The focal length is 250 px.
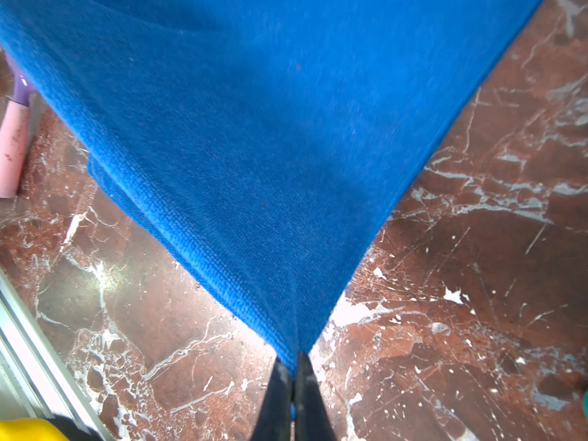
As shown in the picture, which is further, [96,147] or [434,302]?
[434,302]

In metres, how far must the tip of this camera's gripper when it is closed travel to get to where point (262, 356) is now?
0.128

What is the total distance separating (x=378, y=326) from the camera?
185 millimetres

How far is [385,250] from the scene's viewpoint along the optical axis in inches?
7.30

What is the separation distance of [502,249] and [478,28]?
139 mm

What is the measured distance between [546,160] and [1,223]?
0.546 metres

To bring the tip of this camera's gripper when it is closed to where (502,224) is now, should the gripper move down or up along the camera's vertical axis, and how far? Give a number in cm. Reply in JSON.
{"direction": "up", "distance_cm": 4.9}

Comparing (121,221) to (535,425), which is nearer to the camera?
(535,425)

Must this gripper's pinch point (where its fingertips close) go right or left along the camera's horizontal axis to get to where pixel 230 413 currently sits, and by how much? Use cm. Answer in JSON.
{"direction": "left", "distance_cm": 5.2}

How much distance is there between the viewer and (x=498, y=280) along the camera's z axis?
167 mm

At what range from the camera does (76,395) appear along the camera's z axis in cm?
26.0

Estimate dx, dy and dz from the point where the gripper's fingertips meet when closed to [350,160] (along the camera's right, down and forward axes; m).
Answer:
(0.040, -0.088, 0.072)

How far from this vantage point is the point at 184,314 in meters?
0.228

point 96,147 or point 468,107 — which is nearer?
point 96,147

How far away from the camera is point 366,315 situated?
0.187 metres

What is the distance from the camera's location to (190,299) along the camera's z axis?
8.93 inches

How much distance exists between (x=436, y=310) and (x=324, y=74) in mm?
172

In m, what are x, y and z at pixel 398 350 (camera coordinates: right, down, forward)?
(0.075, 0.088, 0.181)

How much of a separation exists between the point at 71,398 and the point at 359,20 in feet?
1.408

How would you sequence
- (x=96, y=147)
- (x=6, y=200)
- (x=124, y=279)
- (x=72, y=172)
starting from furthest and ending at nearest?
(x=6, y=200) > (x=72, y=172) > (x=124, y=279) > (x=96, y=147)

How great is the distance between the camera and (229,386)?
0.701ft

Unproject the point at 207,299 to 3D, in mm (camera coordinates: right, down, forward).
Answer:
(-79, 67, 223)

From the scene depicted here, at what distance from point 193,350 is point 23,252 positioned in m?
0.251

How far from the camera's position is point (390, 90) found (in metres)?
0.172

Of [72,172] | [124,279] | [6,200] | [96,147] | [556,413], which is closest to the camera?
[96,147]

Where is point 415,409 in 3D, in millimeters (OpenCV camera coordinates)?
(86, 125, 177)

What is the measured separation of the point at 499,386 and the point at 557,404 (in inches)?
1.21
